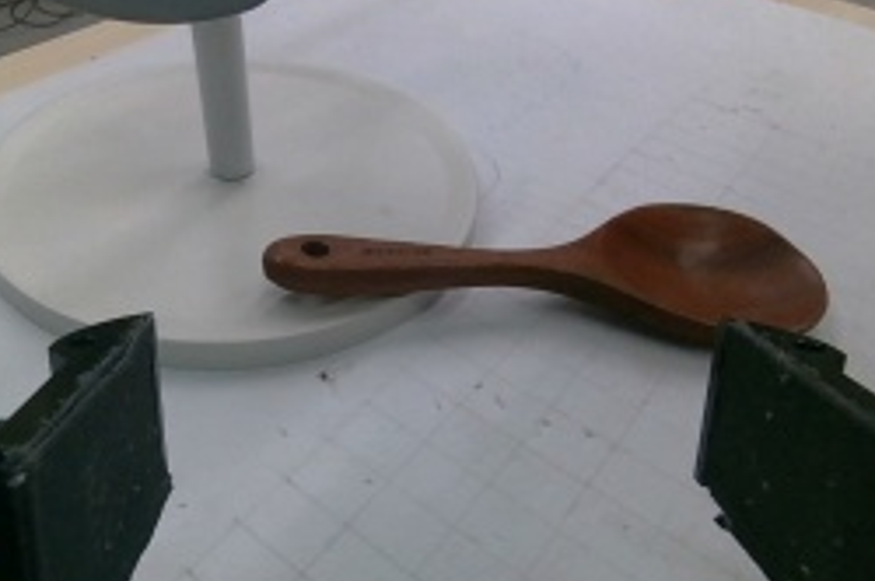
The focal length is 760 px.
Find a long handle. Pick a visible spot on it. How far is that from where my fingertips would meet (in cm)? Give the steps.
Where the fingertips would meet: at (422, 375), depth ≈ 11.4 cm
Long handle: at (334, 264), depth ≈ 25.5 cm
Ahead = object depth - fingertip depth = 25.5 - 11.4 = 14.1 cm
Right of the fingertips ≈ -1.7 cm
Down from the fingertips ≈ -2.8 cm
Total distance = √(ahead² + right² + down²) = √(14.1² + (-1.7)² + (-2.8)²) = 14.5 cm
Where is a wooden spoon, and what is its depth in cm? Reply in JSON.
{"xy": [684, 264], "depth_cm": 29.6}
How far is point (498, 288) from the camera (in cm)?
29.4
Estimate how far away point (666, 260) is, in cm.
29.4
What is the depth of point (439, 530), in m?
0.22
